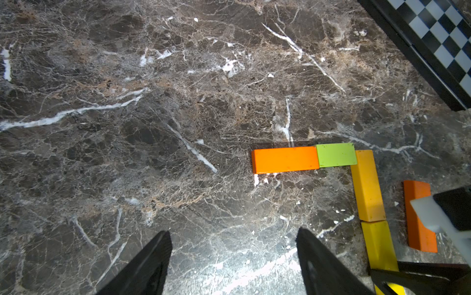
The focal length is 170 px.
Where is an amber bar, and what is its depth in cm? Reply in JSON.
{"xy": [368, 185], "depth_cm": 22.9}
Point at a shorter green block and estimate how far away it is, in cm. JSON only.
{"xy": [336, 154], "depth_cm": 22.8}
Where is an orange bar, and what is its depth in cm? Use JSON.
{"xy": [285, 159], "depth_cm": 21.5}
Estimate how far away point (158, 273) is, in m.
0.082
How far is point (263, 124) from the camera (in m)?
0.234
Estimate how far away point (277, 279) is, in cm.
20.0
